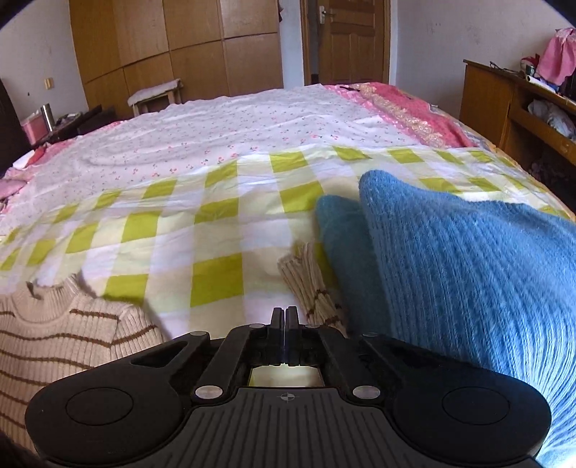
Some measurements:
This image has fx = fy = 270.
Query: What's the depth of point 172,159 in this frame (inches)? Return JSON.
Result: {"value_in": 19.7}
Query: How far is point 395,369 from where the picture was taken (inches)? Return JSON.
Result: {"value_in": 2.5}
Query: Depth to point 243,241, please. (Unit: inches) Return JSON.
Result: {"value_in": 11.5}
Query: does point 183,106 exceed 20in in distance from the camera
Return JSON.
Result: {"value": true}
Query: Tell me the distance from the viewpoint to point 486,76. (Unit: inches) Return JSON.
Result: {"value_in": 31.3}
Query: What's the spatial distance between point 486,76 and point 462,72 (inches)? Return JSON.
Result: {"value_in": 33.7}
